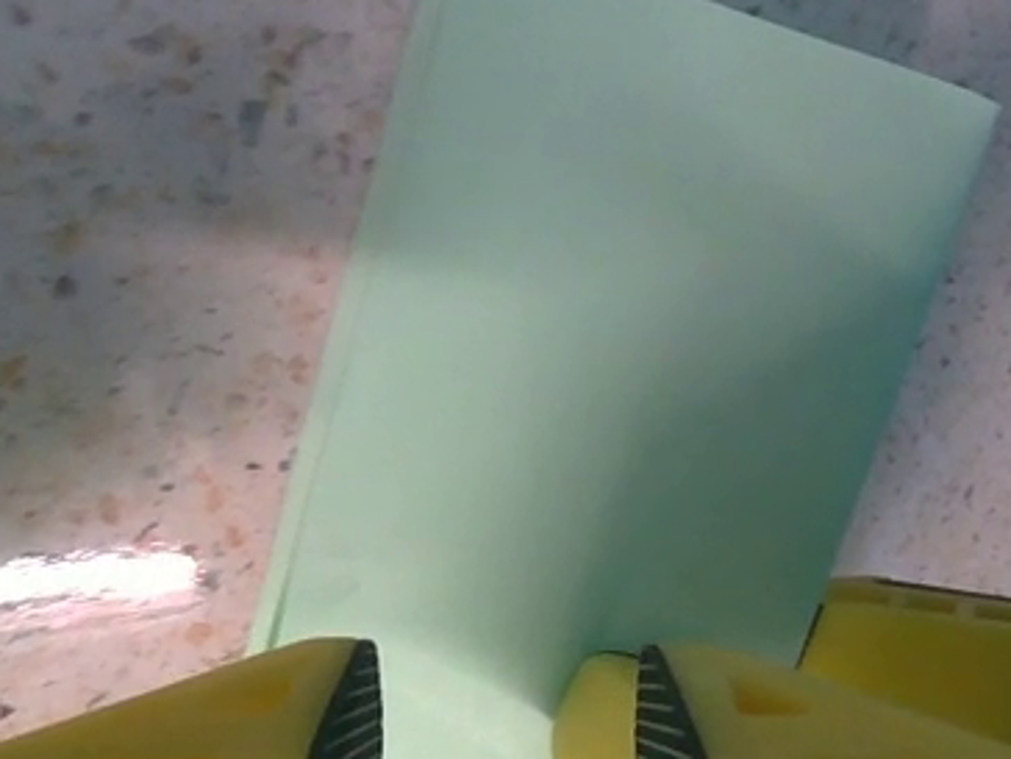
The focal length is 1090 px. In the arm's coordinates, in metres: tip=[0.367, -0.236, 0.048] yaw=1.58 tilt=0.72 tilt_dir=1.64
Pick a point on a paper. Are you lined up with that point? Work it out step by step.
Paper: at (656, 226)
Going straight down, the gripper lands at: (286, 496)
Offset right in the image ~ 0.053 m
Offset up in the image ~ 0.020 m
Image right, in the arm's axes = (cos(yaw), sin(yaw)) = (cos(1.58), sin(1.58)) = (-0.009, 1.000)
Image up, in the arm's axes = (-sin(yaw), cos(yaw)) = (-1.000, -0.009)
Move = offset right * image right + offset up * image up = 0.053 * (-0.009, 1.000) + 0.020 * (-1.000, -0.009) = (-0.020, 0.053) m
Target = tip + move = (0.367, -0.236) + (-0.020, 0.053) = (0.347, -0.183) m
Length of the move = sqrt((-0.020)**2 + 0.053**2) = 0.057 m
Lined up (within 0.02 m)? 0.057 >= 0.02, so no
